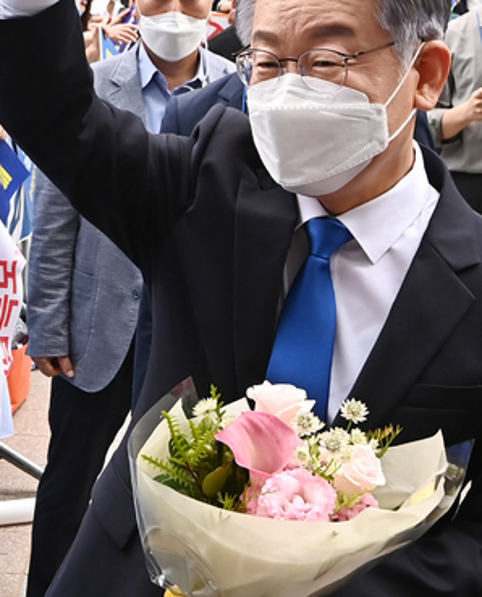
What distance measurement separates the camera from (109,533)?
196cm

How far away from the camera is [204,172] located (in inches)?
77.5

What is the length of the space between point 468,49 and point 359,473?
504 centimetres

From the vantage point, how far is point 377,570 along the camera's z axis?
5.79ft

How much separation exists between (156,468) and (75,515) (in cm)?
239

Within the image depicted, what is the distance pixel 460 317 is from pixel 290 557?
20.0 inches

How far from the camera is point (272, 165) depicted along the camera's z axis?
1.90 m

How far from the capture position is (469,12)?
6473 mm

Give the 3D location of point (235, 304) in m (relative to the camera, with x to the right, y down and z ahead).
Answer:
(-0.01, 0.01, 1.87)

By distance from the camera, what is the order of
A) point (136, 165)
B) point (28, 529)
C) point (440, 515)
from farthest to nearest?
point (28, 529) → point (136, 165) → point (440, 515)

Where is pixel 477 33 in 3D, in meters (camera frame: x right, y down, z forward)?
(1.11, -1.25, 6.28)

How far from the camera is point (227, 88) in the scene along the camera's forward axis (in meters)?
3.42

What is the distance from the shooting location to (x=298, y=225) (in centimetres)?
191

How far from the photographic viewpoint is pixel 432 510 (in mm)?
1594

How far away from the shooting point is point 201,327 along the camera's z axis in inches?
74.6

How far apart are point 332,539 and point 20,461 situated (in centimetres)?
397

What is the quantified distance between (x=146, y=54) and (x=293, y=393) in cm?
278

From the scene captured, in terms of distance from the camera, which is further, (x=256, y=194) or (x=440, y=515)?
(x=256, y=194)

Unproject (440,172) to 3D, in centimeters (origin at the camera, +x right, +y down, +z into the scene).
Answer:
(31, -19, 205)

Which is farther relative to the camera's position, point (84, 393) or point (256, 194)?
point (84, 393)

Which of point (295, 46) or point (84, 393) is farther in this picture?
point (84, 393)

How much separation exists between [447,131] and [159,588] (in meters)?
3.89

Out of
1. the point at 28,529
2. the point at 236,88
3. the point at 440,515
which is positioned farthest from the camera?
the point at 28,529
